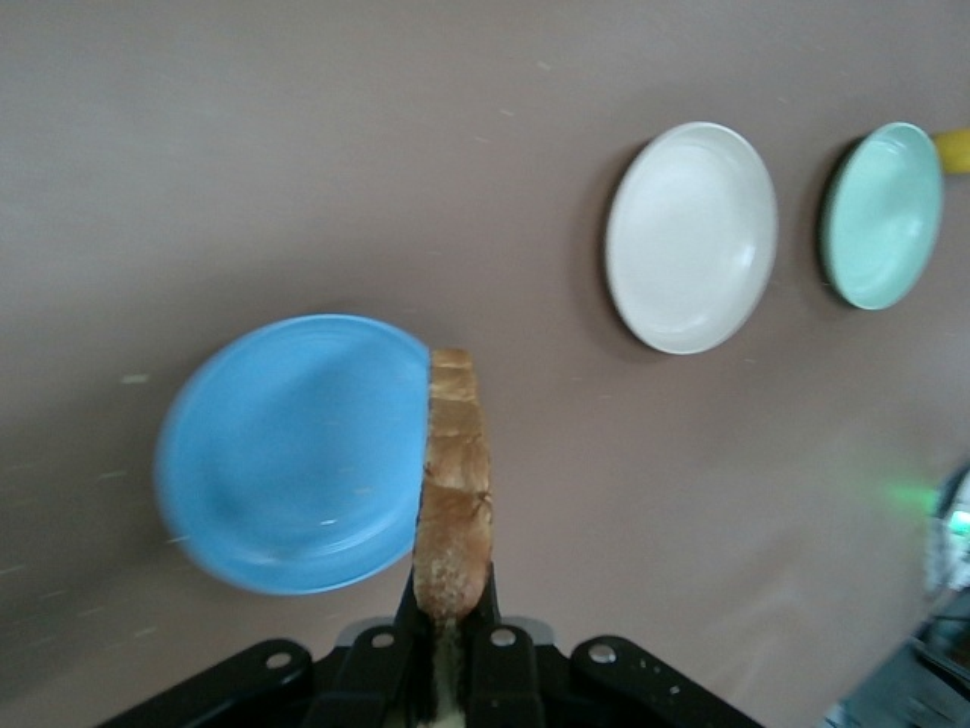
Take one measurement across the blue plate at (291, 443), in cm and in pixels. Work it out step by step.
Actual size ~ 19.0 cm
Edge pixels: (276, 593), (304, 317)
Apparent size = sqrt((304 - 276)**2 + (593 - 317)**2) = 277 px
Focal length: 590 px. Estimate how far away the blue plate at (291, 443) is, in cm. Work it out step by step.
Depth = focal length * actual size / apparent size = 590 * 19.0 / 277 = 40.5 cm
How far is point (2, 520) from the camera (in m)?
0.337
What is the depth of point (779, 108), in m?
0.557
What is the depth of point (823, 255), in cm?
62.7
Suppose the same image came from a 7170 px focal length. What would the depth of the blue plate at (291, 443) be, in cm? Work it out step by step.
Depth = focal length * actual size / apparent size = 7170 * 19.0 / 277 = 491.8 cm
